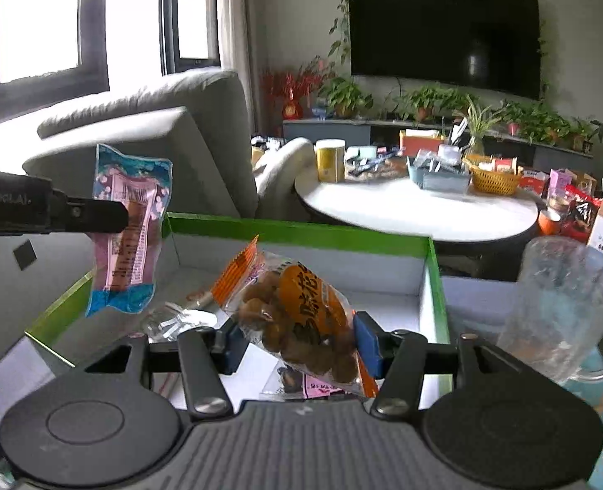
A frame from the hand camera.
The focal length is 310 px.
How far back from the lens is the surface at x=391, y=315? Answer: about 259 mm
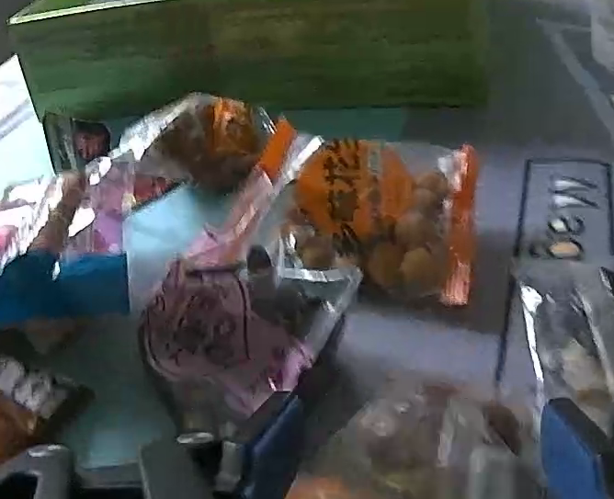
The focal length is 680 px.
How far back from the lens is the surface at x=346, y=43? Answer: about 323 mm
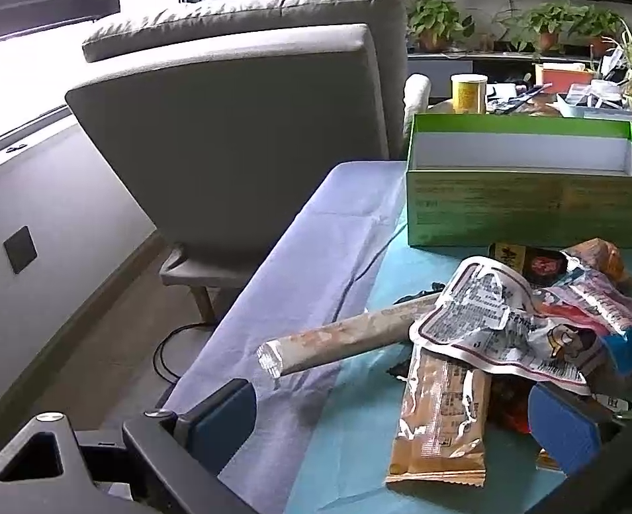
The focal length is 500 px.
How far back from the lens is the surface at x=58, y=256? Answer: about 1130 mm
